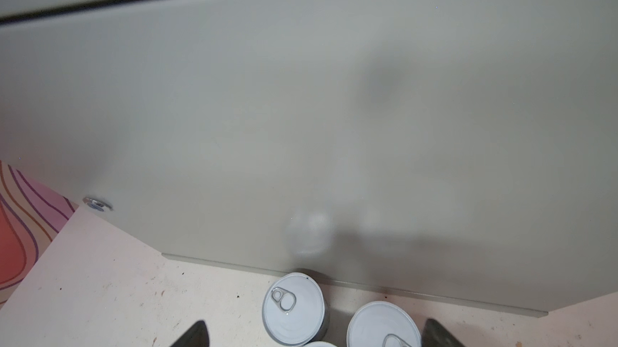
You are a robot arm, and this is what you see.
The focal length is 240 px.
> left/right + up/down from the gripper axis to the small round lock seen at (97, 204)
22.7 centimeters to the left / 3.6 centimeters down
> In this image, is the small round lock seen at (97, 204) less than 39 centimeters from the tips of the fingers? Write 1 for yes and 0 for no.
1
